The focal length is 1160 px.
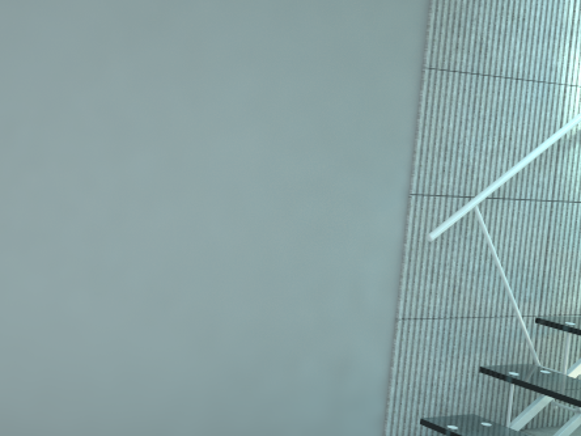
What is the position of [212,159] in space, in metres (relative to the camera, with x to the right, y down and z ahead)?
(-0.22, -0.17, 3.31)

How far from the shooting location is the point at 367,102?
3620 millimetres

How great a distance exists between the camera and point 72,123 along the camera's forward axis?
9.95 feet

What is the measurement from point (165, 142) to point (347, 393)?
106 centimetres

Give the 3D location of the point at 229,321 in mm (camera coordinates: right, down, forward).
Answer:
(-180, 303, 3427)

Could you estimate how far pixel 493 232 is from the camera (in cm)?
401

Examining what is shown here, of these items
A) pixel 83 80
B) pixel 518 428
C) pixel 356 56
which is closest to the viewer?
pixel 83 80

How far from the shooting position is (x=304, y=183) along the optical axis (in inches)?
139

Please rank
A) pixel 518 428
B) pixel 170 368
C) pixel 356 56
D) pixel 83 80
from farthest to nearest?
pixel 518 428
pixel 356 56
pixel 170 368
pixel 83 80

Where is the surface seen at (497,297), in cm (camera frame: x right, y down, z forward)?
(70, 27, 407)

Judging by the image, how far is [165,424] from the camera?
132 inches

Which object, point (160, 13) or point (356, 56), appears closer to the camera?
point (160, 13)

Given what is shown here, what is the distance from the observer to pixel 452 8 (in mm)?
3754

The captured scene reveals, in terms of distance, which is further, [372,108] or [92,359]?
[372,108]

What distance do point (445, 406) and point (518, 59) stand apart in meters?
1.18

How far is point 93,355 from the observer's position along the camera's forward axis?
3.17m

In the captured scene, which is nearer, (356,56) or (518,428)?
(356,56)

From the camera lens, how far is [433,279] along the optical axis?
12.7 ft

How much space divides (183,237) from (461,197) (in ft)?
3.50

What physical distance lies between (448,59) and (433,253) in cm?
63

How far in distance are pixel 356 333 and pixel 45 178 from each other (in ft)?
3.95

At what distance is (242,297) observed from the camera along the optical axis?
3.44 m

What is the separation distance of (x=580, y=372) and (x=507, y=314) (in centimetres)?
30
